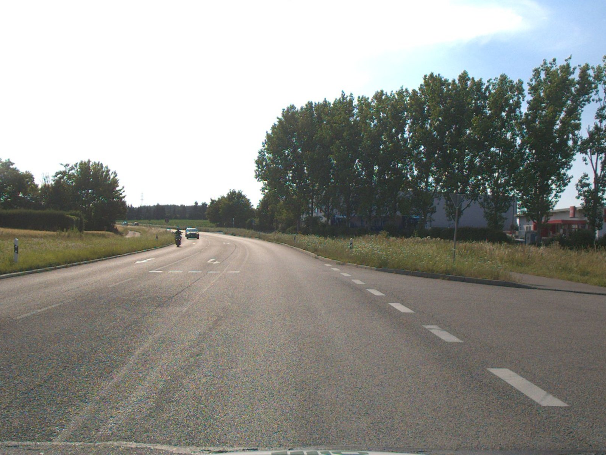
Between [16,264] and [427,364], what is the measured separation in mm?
17814

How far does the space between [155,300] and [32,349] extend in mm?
5509

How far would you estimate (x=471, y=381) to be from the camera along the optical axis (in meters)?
6.41

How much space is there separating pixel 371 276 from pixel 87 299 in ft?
33.0

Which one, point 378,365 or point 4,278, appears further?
point 4,278

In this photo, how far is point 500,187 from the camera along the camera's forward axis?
62.9 m

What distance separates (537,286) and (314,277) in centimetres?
676

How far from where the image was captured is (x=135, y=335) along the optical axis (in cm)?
887

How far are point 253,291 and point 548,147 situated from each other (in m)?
54.7

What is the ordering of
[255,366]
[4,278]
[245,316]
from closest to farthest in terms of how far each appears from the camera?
[255,366] → [245,316] → [4,278]

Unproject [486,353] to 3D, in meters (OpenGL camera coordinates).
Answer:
(2.34, -1.54, -7.90)

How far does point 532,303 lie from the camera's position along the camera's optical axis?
13.4 meters

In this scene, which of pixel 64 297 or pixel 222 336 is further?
pixel 64 297

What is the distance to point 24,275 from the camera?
65.0 feet

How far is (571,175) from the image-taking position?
60.3 m

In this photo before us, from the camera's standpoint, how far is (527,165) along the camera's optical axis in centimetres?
5700

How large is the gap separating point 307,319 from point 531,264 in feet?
60.2

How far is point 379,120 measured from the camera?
7966cm

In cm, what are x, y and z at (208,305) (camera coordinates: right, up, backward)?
(-196, -153, -1261)

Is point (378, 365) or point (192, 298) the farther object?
point (192, 298)

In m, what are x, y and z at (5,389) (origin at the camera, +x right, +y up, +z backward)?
(-2.87, -1.49, -5.83)

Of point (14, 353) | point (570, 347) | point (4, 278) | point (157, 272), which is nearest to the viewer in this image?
point (14, 353)

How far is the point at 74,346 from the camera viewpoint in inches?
314
